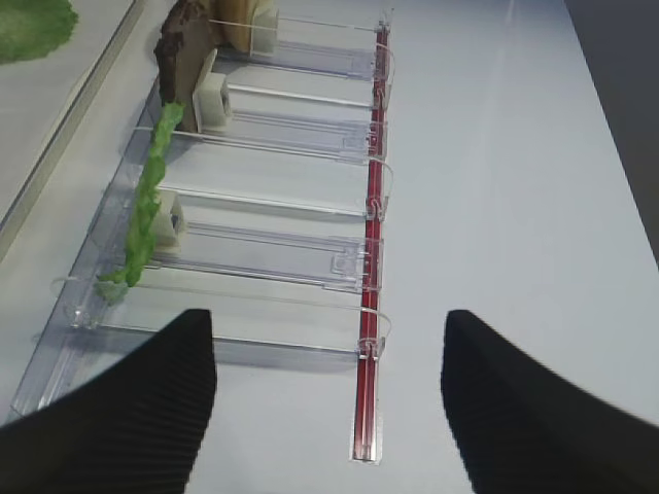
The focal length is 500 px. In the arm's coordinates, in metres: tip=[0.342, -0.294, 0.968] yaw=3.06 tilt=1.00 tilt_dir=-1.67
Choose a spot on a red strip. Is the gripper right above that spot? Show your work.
Red strip: pixel (371, 309)
Spot straight below the gripper: (316, 470)
Gap right in the picture ≈ 0.032 m
Gap up in the picture ≈ 0.093 m
Picture right, in the arm's axes = (cos(yaw), sin(yaw)) = (cos(3.06), sin(3.06)) = (-0.997, 0.082)
Picture up, in the arm's axes = (-sin(yaw), cos(yaw)) = (-0.082, -0.997)
Move = gap right × picture right + gap up × picture up = 0.032 × (-0.997, 0.082) + 0.093 × (-0.082, -0.997) = (-0.040, -0.090) m
Goal = tip + move = (0.342, -0.294) + (-0.040, -0.090) = (0.302, -0.384) m
Distance to move = √((-0.040)² + (-0.090)²) = 0.098 m
Lined up (within 0.02 m)? 0.098 ≥ 0.02, so no
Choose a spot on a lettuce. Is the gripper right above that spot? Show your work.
Lettuce: pixel (149, 205)
Spot straight below the gripper: (316, 470)
Gap right in the picture ≈ -0.079 m
Gap up in the picture ≈ 0.090 m
Picture right, in the arm's axes = (cos(yaw), sin(yaw)) = (cos(3.06), sin(3.06)) = (-0.997, 0.082)
Picture up, in the arm's axes = (-sin(yaw), cos(yaw)) = (-0.082, -0.997)
Move = gap right × picture right + gap up × picture up = -0.079 × (-0.997, 0.082) + 0.090 × (-0.082, -0.997) = (0.071, -0.096) m
Goal = tip + move = (0.342, -0.294) + (0.071, -0.096) = (0.413, -0.390) m
Distance to move = √(0.071² + (-0.096)²) = 0.119 m
Lined up (within 0.02 m)? 0.119 ≥ 0.02, so no
